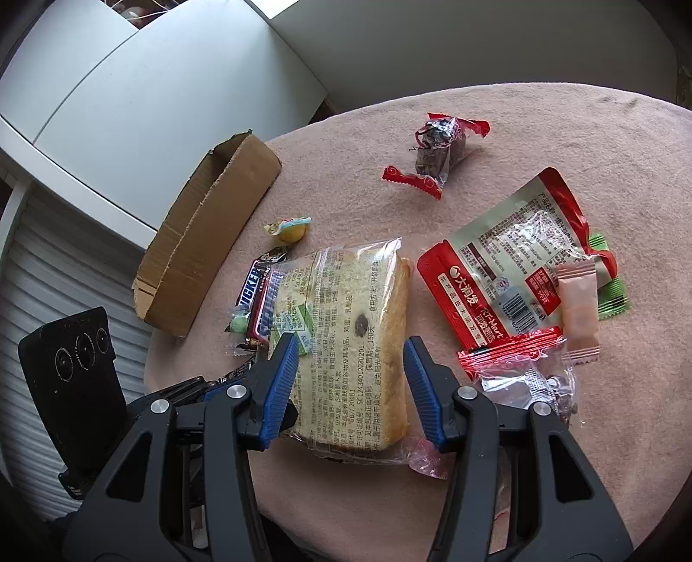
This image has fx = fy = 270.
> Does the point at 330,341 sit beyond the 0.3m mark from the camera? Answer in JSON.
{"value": false}
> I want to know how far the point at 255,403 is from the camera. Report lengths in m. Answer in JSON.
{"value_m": 0.072}
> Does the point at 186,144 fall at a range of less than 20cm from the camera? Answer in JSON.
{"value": false}
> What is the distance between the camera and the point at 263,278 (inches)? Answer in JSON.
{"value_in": 7.6}
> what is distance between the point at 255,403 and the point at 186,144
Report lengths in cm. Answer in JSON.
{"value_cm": 52.4}
